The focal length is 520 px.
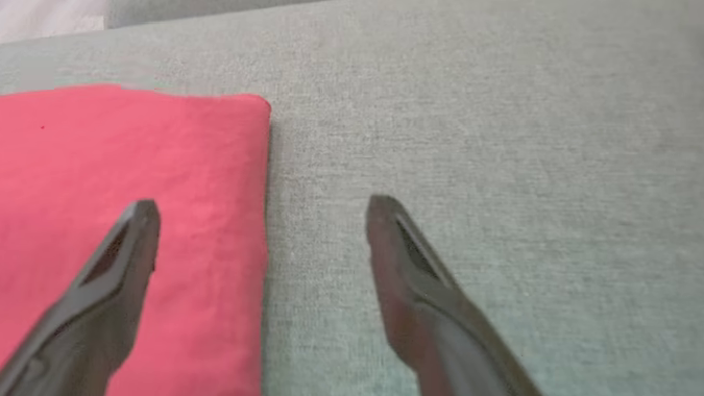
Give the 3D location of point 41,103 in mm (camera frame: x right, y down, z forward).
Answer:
(-122, -37, 184)

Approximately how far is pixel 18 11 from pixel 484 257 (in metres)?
1.463

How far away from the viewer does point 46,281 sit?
135 millimetres

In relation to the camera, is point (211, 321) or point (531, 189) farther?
point (531, 189)

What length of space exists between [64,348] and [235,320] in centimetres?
7.2

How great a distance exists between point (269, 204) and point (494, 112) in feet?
0.327

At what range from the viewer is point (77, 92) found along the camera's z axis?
186 mm

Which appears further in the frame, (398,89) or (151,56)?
(151,56)

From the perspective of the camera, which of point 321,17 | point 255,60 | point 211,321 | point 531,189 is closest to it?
point 211,321

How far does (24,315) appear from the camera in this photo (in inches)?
5.12

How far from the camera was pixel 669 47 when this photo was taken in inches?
9.76

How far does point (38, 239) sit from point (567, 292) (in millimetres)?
157

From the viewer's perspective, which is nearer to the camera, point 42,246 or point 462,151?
point 42,246

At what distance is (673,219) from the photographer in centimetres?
18.1

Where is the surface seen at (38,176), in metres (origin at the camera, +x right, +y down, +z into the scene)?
(-0.105, -0.007, 0.158)

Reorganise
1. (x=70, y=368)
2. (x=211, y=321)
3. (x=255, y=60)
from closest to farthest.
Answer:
(x=70, y=368), (x=211, y=321), (x=255, y=60)

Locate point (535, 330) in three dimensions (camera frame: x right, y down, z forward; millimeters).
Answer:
(50, 37, 157)

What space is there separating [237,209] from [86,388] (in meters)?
0.095

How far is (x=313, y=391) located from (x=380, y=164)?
0.294 ft

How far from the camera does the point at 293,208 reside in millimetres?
188

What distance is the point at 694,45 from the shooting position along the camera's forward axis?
24.8 cm

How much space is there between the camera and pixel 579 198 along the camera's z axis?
0.188 m

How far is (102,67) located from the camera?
278mm
